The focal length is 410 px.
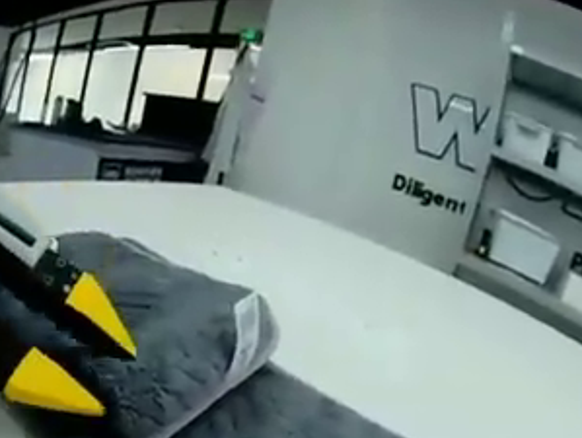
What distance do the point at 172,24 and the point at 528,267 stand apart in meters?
4.071

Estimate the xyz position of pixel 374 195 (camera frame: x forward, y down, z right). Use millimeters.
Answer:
(2758, -169, 568)

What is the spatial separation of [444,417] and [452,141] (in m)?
2.512

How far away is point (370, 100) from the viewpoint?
107.16 inches

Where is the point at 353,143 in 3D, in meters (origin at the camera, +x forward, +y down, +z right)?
(2.781, -0.522, 0.437)

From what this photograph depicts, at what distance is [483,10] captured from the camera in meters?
2.385

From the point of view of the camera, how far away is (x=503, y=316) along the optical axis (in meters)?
0.764

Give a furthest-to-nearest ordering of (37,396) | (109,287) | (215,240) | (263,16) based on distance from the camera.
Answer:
1. (263,16)
2. (215,240)
3. (109,287)
4. (37,396)

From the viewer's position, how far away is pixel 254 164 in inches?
117.67

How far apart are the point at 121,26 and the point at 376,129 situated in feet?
11.807

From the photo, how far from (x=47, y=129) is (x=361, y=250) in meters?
2.468

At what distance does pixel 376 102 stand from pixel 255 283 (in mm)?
2474

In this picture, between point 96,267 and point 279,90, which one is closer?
point 96,267

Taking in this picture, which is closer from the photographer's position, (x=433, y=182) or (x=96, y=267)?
(x=96, y=267)

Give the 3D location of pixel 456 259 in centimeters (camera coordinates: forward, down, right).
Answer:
(192.4, 16.4, 82.5)

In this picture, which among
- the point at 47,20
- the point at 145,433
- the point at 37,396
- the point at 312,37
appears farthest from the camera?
the point at 47,20

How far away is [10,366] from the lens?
0.435ft

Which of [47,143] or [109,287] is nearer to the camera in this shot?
[109,287]

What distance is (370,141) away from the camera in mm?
2744

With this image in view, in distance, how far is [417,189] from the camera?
8.670 ft

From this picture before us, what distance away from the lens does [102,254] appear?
306 millimetres

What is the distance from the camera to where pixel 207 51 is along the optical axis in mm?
3940

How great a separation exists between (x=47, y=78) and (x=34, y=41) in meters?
0.928
